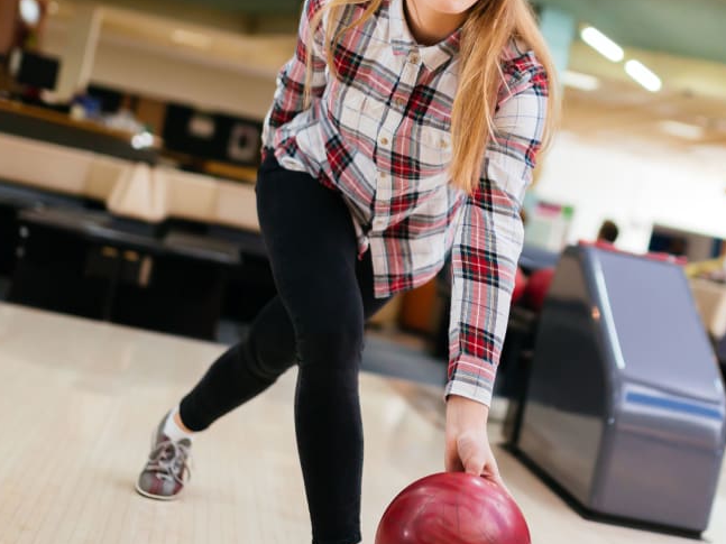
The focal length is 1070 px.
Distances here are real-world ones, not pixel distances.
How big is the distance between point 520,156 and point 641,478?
5.89 feet

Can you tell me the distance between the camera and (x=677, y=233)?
2586 centimetres

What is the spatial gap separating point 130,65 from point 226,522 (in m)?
21.7

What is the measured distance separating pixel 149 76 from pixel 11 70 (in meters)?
11.9

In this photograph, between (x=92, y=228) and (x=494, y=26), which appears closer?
(x=494, y=26)

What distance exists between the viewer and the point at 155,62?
22954mm

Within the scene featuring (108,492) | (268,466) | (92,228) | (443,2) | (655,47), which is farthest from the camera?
(655,47)

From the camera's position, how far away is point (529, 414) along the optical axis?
13.1 feet

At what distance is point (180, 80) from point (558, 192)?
932 centimetres

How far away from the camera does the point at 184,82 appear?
22874 millimetres

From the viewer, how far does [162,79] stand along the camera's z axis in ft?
75.4

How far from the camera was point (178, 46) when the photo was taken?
21759mm

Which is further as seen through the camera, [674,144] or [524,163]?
[674,144]

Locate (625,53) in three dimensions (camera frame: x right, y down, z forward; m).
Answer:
(3.47, -2.90, 13.86)

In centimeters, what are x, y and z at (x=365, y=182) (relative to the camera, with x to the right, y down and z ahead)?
(0, -15, 182)

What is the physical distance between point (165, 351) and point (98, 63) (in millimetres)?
19532

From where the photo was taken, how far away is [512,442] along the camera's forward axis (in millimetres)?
4193

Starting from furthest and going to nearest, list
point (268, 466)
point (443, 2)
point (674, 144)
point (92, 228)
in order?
1. point (674, 144)
2. point (92, 228)
3. point (268, 466)
4. point (443, 2)

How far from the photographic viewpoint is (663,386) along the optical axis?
3209 mm

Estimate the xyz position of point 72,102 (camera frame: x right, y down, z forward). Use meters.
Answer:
(-3.39, -2.00, 13.01)

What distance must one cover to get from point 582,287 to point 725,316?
106 inches

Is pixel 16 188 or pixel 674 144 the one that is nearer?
pixel 16 188

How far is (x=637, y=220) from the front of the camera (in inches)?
1040
